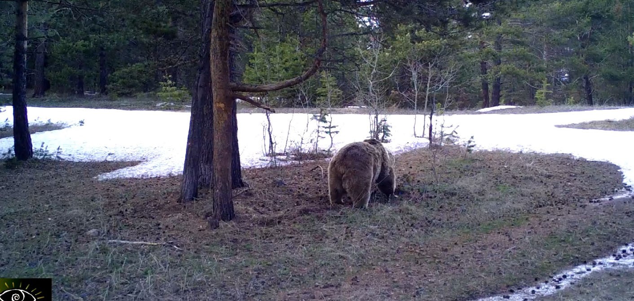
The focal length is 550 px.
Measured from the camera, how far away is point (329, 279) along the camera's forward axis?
21.6ft

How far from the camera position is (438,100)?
34.8 meters

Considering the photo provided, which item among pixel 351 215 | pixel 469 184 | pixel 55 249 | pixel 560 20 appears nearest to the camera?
pixel 55 249

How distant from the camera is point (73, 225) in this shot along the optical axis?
28.5 ft

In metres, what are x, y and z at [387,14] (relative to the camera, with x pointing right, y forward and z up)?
(1.17, 9.12, 2.26)

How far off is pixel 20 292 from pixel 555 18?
129ft

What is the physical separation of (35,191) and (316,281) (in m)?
8.20

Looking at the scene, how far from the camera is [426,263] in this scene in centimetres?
715

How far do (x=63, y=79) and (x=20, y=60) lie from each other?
27789mm

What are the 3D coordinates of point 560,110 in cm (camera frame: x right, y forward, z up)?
(1180, 2664, 193)

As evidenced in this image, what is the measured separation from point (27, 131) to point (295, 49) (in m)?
8.54

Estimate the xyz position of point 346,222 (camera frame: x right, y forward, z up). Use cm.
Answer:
(48, 905, -119)

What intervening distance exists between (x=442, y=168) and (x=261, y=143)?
5.97 meters

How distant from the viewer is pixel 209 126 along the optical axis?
32.9ft

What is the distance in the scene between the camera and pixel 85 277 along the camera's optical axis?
6383 mm

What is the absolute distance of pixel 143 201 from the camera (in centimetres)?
1046

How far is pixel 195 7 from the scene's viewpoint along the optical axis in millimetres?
10602

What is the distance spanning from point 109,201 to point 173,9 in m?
3.85

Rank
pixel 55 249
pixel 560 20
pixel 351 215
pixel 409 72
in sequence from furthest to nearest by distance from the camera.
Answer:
1. pixel 560 20
2. pixel 409 72
3. pixel 351 215
4. pixel 55 249

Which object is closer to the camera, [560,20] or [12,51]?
[12,51]

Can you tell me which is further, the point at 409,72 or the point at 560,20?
the point at 560,20

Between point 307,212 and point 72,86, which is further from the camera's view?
point 72,86

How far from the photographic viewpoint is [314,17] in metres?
10.7
